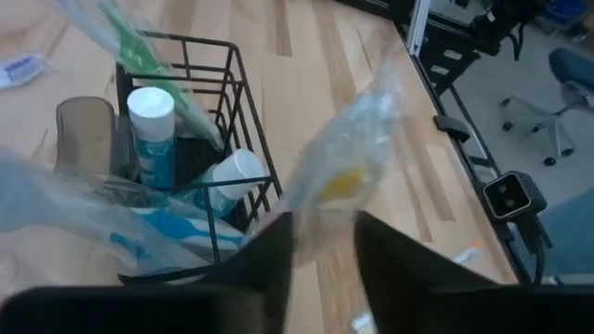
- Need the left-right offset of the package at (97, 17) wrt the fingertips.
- Should be 10.5 centimeters left.
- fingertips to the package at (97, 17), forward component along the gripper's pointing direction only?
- Looks like 5.9 centimeters.
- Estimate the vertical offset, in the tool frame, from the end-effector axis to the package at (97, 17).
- Move 7.5 centimeters up.
